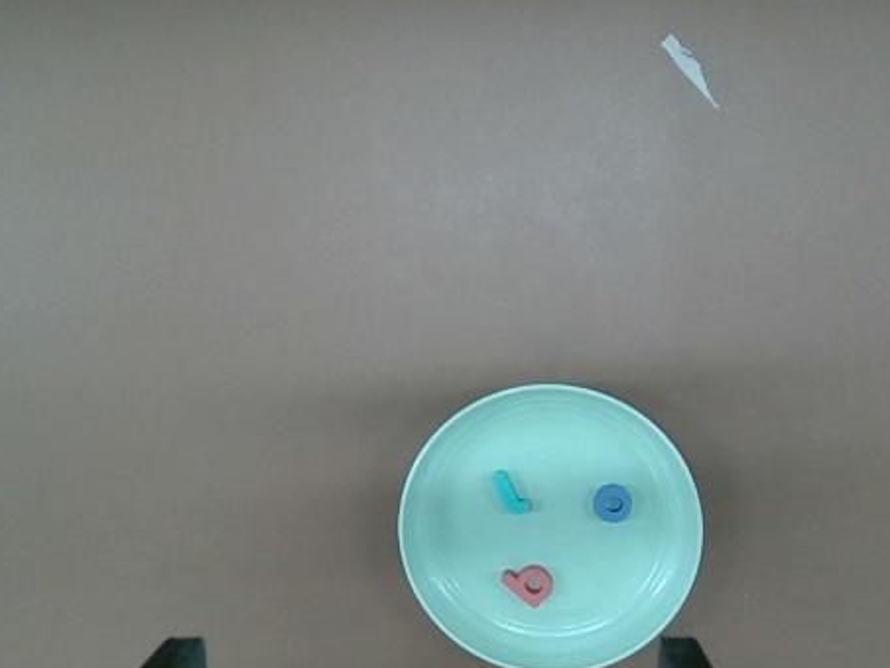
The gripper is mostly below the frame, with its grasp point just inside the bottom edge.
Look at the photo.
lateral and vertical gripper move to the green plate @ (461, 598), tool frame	0.005 m left / 0.128 m down
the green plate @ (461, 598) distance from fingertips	0.371 m
